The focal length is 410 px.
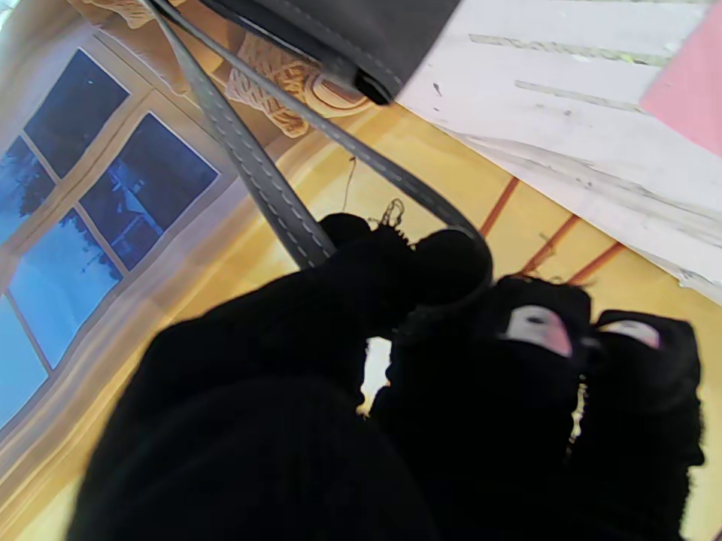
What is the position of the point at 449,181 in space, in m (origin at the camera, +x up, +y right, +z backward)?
(0.123, 0.123, -0.566)

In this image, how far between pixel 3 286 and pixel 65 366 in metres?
0.235

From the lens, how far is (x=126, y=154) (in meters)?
0.731

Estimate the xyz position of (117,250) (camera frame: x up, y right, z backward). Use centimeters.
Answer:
(3.2, -38.9, -67.0)

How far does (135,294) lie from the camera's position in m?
0.633

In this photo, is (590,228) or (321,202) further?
(321,202)

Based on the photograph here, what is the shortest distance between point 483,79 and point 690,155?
0.191m

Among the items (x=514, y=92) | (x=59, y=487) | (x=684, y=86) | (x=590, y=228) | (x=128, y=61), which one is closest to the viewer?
(x=684, y=86)

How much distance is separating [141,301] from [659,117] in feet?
2.157

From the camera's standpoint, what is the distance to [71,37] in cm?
87.1

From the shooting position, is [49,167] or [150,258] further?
[49,167]

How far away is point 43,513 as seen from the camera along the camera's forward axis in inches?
22.78

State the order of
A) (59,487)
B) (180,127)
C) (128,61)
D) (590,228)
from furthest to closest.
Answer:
1. (128,61)
2. (180,127)
3. (59,487)
4. (590,228)

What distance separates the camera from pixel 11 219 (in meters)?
0.783

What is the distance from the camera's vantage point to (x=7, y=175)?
0.822m

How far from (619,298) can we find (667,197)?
0.159 m

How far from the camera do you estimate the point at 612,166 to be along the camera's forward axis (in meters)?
0.363

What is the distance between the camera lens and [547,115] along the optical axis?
1.214 ft

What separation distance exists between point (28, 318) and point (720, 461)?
98.0cm

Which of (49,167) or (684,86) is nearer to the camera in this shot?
(684,86)

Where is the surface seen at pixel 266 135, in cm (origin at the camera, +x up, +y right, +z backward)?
(21.2, -14.7, -65.3)

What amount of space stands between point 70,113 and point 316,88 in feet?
1.665

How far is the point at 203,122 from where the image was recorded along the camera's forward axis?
2.282ft
